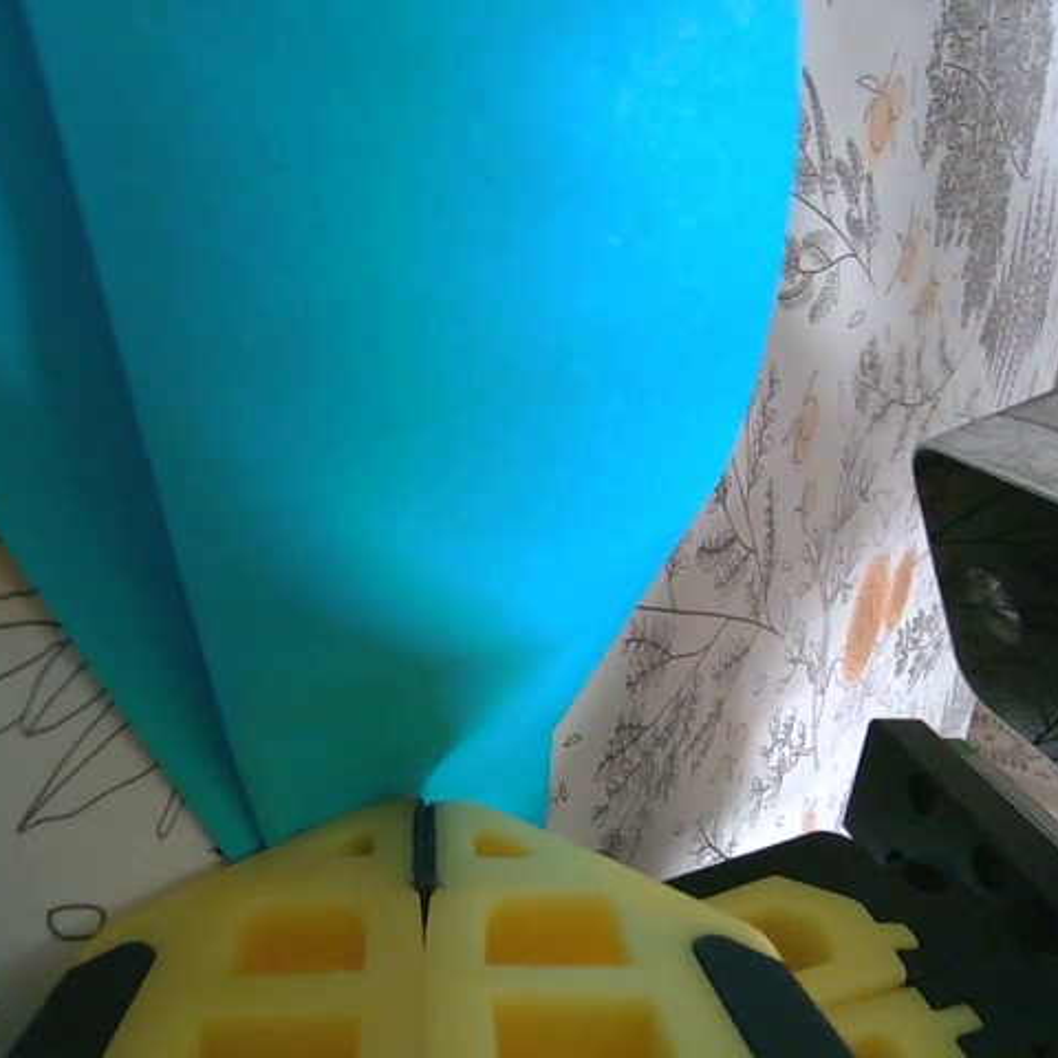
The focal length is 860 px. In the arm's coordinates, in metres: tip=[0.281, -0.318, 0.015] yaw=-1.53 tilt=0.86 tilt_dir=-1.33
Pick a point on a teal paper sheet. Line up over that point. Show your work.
Teal paper sheet: pixel (380, 292)
Where the gripper would land: (396, 831)
Offset right in the image: about -0.014 m
Offset up in the image: about 0.059 m
Image right, in the arm's axes = (cos(yaw), sin(yaw)) = (cos(-1.53), sin(-1.53)) = (0.041, -0.999)
Image up, in the arm's axes = (-sin(yaw), cos(yaw)) = (0.999, 0.041)
Move = offset right * image right + offset up * image up = -0.014 * (0.041, -0.999) + 0.059 * (0.999, 0.041) = (0.058, 0.016) m
Goal = tip + move = (0.281, -0.318) + (0.058, 0.016) = (0.339, -0.302) m
Distance to move = sqrt(0.058^2 + 0.016^2) = 0.060 m
Already lined up (within 0.02 m)? 0.060 >= 0.02, so no
